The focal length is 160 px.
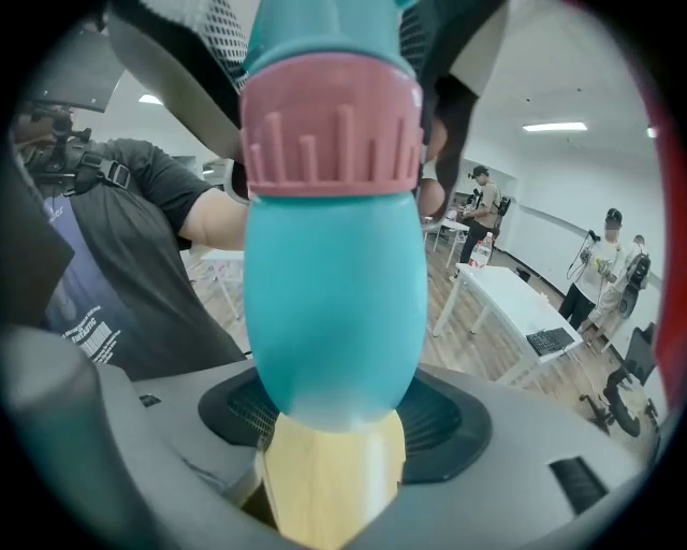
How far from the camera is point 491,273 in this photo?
1052 mm

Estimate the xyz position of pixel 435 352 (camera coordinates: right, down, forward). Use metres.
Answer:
(0.934, 0.770, 1.378)

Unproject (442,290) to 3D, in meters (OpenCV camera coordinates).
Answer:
(1.590, 0.246, 2.277)

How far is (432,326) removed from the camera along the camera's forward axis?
1.69m

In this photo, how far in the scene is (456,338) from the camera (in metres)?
1.50

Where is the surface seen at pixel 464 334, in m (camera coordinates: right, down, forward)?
(1.414, 0.684, 1.531)

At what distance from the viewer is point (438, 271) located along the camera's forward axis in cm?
280.0

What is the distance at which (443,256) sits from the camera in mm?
3413

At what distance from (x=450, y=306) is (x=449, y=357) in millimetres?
506

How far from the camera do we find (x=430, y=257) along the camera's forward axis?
10.953 feet

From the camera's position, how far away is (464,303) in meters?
1.99

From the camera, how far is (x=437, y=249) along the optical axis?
147.65 inches

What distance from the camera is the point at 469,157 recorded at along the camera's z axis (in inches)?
113.17
